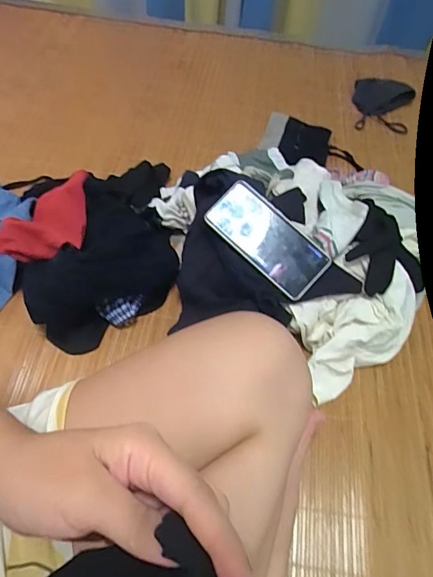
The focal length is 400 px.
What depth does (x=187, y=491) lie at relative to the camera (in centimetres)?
17.1

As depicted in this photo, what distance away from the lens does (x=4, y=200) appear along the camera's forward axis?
576 millimetres

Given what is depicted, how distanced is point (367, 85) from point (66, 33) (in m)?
0.693

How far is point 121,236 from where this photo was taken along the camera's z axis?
1.693 feet

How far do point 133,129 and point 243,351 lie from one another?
615 millimetres

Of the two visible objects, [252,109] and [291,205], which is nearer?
[291,205]

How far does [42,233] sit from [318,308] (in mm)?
356

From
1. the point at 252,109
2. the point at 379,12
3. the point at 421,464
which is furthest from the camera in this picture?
the point at 379,12

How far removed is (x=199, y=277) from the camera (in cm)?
53.8

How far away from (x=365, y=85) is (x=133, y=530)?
3.192ft

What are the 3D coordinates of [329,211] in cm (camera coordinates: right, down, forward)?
(15.2, -10.3, 54.1)

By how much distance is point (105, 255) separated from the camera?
48.7cm

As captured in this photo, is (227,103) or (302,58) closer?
(227,103)

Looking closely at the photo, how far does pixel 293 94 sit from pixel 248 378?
772 mm

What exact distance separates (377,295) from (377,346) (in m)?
0.064

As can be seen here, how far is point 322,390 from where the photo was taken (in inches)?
19.87

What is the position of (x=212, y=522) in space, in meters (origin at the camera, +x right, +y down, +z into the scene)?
(-0.002, 0.094, 0.162)

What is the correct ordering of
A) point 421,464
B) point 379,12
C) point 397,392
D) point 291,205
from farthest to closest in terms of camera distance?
point 379,12
point 291,205
point 397,392
point 421,464

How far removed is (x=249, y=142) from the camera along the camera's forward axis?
31.35 inches

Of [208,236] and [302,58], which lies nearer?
[208,236]

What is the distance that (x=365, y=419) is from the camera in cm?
48.9

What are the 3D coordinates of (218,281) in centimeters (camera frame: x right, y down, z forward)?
(0.2, -1.0, 52.1)

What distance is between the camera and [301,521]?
44.0 centimetres
